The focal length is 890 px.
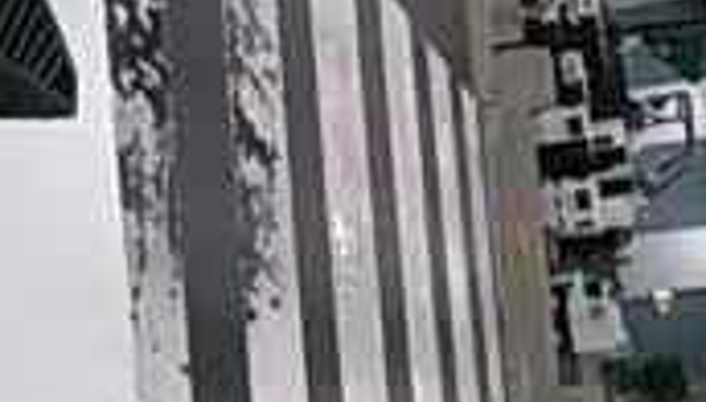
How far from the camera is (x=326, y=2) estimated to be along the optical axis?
3.497m

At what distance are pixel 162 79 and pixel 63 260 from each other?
1.759 metres

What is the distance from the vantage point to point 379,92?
406.5cm

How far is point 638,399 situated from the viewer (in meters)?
13.479

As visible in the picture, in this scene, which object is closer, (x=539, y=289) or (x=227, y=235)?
(x=227, y=235)

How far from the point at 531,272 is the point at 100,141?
22.856 ft

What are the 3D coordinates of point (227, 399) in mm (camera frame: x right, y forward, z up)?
(-324, 2290, -519)

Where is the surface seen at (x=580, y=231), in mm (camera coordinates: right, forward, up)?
(2391, 9291, -331)

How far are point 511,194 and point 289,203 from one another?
4606 mm

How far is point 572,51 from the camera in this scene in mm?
8961

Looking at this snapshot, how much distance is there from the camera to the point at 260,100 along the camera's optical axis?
9.125ft

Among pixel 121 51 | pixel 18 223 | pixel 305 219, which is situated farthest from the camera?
pixel 305 219

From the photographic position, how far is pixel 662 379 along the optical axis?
13.343m

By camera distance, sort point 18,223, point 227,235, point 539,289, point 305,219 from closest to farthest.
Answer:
point 18,223, point 227,235, point 305,219, point 539,289

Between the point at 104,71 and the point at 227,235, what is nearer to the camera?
the point at 104,71

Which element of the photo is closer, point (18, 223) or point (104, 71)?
point (18, 223)

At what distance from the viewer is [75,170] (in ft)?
1.790

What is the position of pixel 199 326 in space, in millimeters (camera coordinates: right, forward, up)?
(-380, 2205, -313)

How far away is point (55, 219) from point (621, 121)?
991.4 centimetres

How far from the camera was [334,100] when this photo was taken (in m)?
3.451

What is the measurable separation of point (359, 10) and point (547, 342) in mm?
4232

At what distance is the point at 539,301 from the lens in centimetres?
737.4

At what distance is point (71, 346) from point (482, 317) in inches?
214.59
